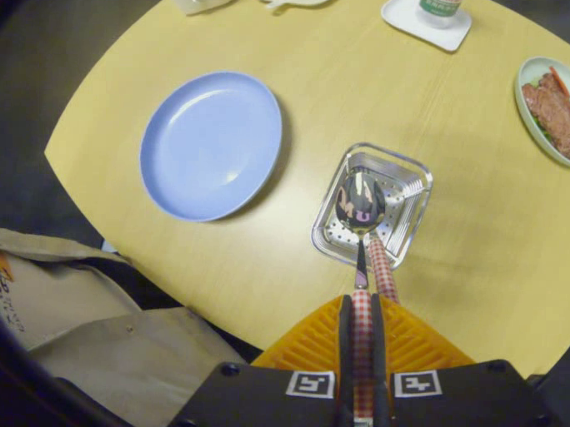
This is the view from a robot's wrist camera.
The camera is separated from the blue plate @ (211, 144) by 34.9 centimeters.
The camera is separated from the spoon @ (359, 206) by 18.8 centimeters.
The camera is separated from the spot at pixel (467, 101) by 27.1 centimeters.
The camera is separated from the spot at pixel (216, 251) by 35.5 centimeters.
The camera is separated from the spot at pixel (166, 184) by 35.9 centimeters.
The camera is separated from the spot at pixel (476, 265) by 26.9 centimeters.
